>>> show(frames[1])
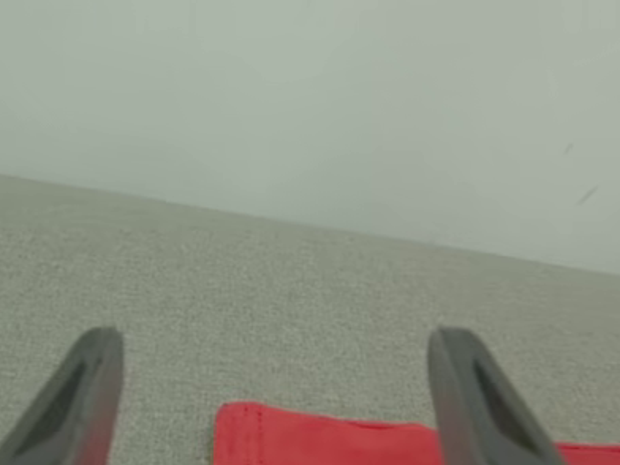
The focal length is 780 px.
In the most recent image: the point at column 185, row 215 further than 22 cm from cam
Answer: Yes.
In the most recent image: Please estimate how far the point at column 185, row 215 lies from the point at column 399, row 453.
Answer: 21.2 cm.
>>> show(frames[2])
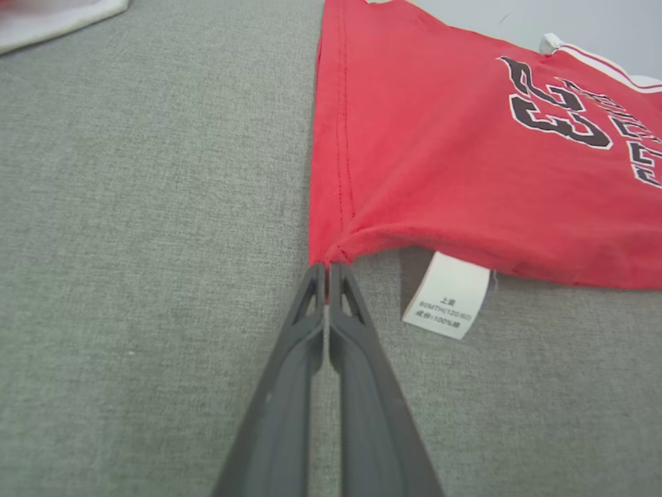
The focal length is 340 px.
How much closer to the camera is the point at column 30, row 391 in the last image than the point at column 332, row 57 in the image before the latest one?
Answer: 50.2 cm.
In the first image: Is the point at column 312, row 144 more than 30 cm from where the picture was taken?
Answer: Yes.
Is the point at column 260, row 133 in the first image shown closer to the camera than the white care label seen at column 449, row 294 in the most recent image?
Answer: No.
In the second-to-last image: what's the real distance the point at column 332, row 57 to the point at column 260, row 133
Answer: 8.2 cm.
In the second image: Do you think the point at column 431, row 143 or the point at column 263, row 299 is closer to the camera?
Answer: The point at column 263, row 299.
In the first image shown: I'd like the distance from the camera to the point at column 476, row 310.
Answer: 40.6 cm.
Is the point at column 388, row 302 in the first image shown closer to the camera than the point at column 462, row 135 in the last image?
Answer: No.
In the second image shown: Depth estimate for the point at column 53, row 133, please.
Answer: 13.4 cm.
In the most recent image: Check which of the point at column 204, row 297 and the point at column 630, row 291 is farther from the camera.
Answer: The point at column 630, row 291.
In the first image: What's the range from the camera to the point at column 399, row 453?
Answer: 28.4 cm.
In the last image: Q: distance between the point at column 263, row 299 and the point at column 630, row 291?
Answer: 18.0 cm.
